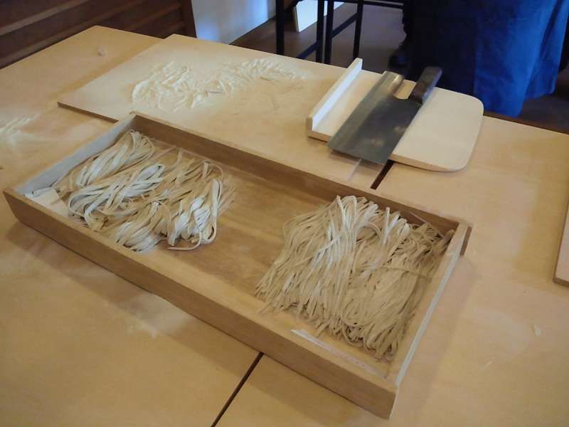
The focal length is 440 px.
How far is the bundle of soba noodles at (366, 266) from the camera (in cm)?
72.6
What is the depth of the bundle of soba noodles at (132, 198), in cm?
89.3
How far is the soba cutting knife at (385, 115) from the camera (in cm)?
104.4
